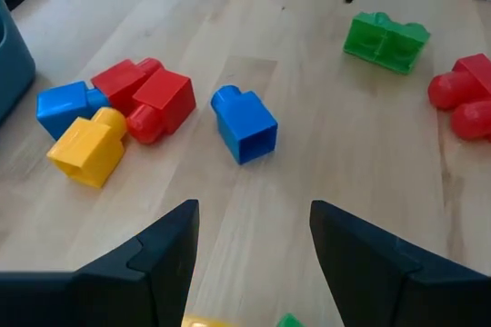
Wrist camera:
Input: Suppose a light puff of air blows the long green block at pixel x=386, y=42 slightly toward the camera's right. Do the long green block at pixel x=386, y=42 and the yellow brick at pixel x=85, y=153 end up further apart or closer together?
Output: Further apart
Input: Knock the yellow brick at pixel x=85, y=153 into the long green block at pixel x=386, y=42: which way does the long green block at pixel x=386, y=42 go on camera, right or left?
Output: Right
Input: If the red block at pixel x=165, y=100 slid sideways at a constant speed, which way, left or right, would get it out of the photo sooner?
Output: Left
Input: Which half of the photo, right or left, would you crop off to get rid of the red block at pixel x=165, y=100?
Output: Left
